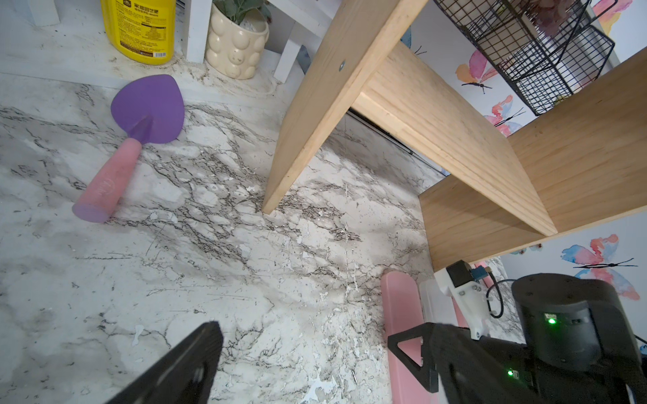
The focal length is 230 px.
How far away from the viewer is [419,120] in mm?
227

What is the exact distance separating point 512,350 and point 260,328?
27.1 centimetres

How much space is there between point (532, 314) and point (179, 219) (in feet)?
1.204

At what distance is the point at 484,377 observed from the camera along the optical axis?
6.7 centimetres

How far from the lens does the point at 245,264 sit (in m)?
0.287

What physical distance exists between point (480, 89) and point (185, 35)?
0.654 metres

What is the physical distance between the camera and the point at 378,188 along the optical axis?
51.5 centimetres

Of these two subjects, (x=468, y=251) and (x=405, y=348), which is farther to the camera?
(x=468, y=251)

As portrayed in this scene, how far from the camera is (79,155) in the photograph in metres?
0.242

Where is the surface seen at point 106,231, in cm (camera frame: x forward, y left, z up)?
(22.8, 22.2, -2.4)

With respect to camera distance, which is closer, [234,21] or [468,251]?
[234,21]

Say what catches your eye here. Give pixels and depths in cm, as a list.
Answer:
- purple trowel [147,109]: 29.0 cm

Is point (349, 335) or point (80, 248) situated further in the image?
point (349, 335)

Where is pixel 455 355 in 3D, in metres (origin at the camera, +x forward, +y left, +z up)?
(0.080, -0.046, -0.050)

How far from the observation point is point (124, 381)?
0.624ft

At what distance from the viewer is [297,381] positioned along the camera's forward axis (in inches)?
10.19

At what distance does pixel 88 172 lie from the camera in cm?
24.0

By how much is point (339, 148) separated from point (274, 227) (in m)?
0.250
